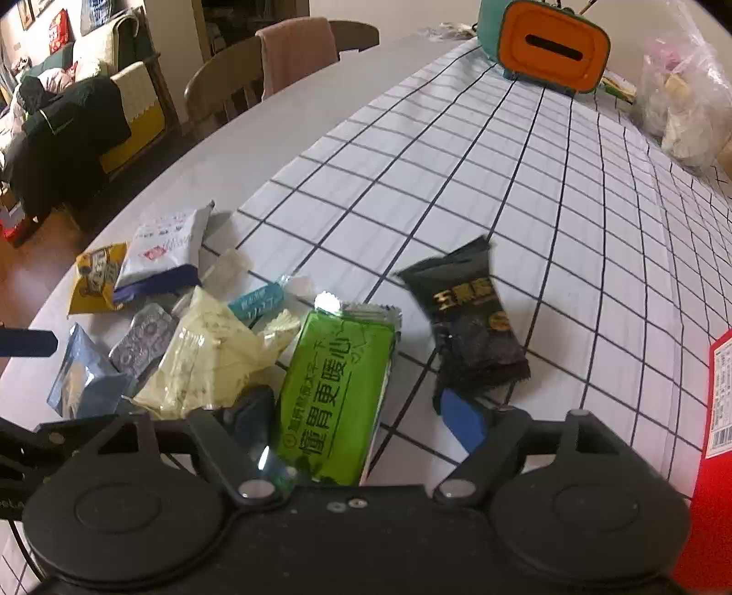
How distant is point column 431, row 393 from point column 122, row 374? (in inches) Format: JSON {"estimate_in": 6.3}
How far does point column 459, row 111 lie from the point of view of this shot? (in inches) Format: JSON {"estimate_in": 12.6}
Find the distance between point column 231, row 166 and the camera. (in inches) Format: JSON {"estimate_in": 10.4}
point column 497, row 135 further than 8 inches from cam
Format: JSON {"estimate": true}
